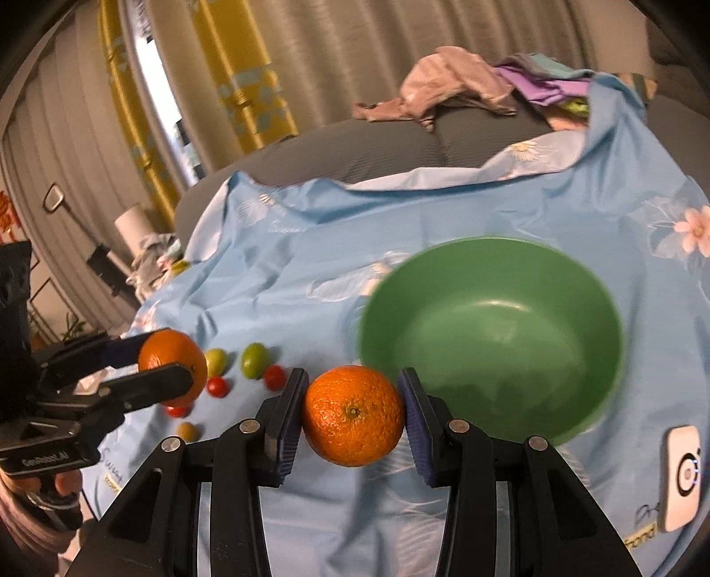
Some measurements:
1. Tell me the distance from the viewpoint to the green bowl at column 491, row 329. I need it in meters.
0.248 meters
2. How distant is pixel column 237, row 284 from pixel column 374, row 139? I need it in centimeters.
41.4 centimeters
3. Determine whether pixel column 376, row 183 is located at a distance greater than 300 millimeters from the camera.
Yes
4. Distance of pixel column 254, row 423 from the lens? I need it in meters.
0.078 meters
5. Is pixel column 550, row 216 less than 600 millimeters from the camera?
Yes
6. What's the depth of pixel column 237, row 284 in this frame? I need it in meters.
0.439 meters
